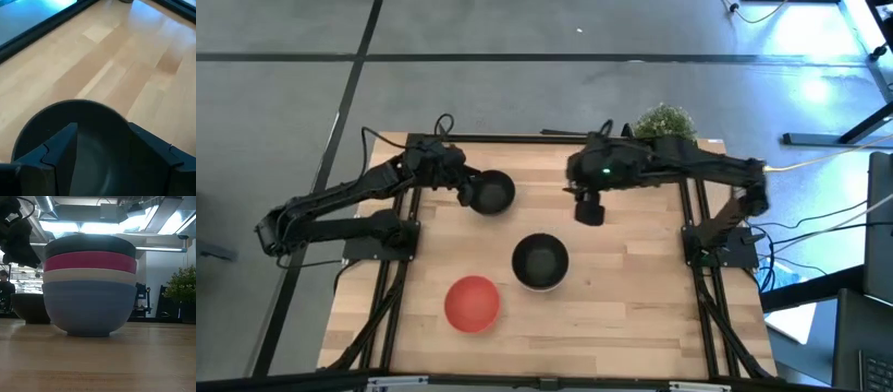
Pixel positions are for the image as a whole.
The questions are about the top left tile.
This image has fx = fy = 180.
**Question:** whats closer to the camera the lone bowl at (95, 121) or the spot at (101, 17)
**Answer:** The lone bowl at (95, 121)

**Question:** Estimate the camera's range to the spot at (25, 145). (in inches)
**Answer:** 7.6in

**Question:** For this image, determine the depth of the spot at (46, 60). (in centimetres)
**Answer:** 35.6cm

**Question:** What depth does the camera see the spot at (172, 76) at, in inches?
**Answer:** 17.0in

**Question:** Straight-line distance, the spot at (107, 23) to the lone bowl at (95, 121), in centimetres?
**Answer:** 33.6cm

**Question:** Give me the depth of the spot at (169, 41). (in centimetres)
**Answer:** 51.6cm

